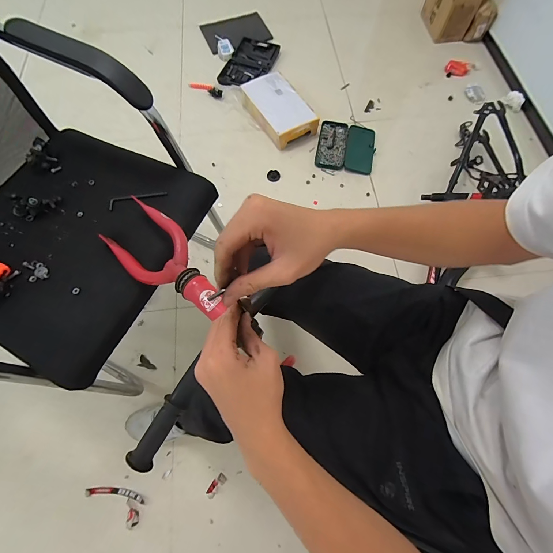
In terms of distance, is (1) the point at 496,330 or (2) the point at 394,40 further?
(2) the point at 394,40

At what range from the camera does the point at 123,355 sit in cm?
90.7

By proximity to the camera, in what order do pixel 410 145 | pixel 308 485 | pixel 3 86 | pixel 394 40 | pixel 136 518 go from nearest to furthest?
pixel 308 485 < pixel 3 86 < pixel 136 518 < pixel 410 145 < pixel 394 40

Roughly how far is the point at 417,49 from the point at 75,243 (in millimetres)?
1808

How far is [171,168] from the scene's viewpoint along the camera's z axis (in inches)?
25.19

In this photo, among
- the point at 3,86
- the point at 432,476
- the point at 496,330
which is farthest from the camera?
the point at 3,86

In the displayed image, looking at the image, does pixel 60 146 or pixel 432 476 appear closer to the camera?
pixel 432 476

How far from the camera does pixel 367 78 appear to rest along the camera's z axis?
139.6 centimetres

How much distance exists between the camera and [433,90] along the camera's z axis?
1.393 metres

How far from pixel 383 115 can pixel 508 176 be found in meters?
0.586

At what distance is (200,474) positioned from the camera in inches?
32.07

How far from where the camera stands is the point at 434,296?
434 millimetres

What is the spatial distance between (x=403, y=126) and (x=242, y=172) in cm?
77.9

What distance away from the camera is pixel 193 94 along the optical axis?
134.0cm

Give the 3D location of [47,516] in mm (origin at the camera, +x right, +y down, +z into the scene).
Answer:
(-619, 648, 770)

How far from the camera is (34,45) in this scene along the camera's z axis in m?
0.477

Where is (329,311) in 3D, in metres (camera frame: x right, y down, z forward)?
(0.085, 0.056, 0.459)

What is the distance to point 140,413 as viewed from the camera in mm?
819

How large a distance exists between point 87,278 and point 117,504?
26.20 inches

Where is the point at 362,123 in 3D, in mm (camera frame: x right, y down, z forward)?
(387, -690, 1285)

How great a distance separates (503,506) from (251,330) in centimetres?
32.5

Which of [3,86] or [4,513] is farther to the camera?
[4,513]

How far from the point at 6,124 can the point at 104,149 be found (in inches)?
8.02
